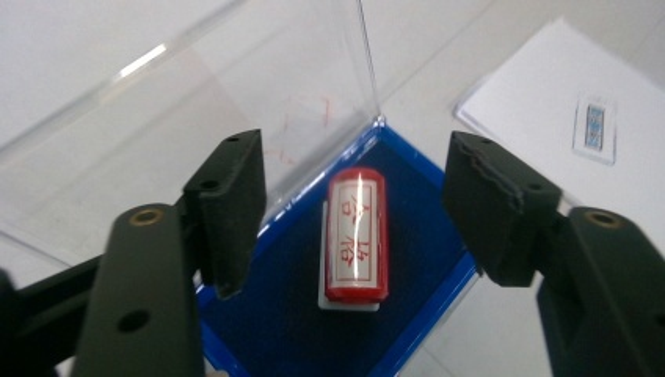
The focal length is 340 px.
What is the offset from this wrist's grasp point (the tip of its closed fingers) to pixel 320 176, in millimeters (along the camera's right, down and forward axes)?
(-10, -1, 56)

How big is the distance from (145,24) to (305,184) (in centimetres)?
15.6

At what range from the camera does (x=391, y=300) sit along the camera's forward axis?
146 mm

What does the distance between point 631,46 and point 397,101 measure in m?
0.168

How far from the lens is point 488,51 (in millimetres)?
217

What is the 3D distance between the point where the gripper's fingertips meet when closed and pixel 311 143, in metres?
0.085

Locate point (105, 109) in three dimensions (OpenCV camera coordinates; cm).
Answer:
(-12.8, -4.5, 19.1)

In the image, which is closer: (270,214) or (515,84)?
(270,214)

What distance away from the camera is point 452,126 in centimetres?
19.6

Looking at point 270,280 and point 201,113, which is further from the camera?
point 201,113

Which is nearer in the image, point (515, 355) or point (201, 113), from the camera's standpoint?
point (515, 355)

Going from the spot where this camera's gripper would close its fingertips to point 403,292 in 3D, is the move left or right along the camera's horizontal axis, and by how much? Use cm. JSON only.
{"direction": "right", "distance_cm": 2.6}

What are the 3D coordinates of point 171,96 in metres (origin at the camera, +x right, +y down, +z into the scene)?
(-0.093, -0.053, 0.195)

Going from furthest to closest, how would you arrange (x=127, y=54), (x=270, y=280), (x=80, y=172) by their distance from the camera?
(x=127, y=54)
(x=80, y=172)
(x=270, y=280)

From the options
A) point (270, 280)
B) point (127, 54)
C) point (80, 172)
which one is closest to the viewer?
point (270, 280)

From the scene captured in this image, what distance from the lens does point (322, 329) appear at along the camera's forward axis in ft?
0.462

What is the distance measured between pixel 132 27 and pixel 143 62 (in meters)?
0.030

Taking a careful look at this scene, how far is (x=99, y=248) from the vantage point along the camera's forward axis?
16.3cm

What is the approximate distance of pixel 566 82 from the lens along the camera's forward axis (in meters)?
0.209

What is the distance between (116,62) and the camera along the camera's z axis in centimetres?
20.3

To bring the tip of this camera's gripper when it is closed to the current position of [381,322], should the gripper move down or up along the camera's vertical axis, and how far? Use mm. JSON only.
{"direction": "down", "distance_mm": 61}

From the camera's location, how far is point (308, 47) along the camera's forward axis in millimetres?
212

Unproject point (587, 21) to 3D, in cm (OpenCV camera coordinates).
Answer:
(17.5, -11.5, 23.1)

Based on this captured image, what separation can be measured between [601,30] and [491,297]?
20.3cm

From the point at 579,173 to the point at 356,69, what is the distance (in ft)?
0.455

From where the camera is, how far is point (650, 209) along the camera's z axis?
0.180m

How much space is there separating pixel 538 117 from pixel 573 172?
3.7 cm
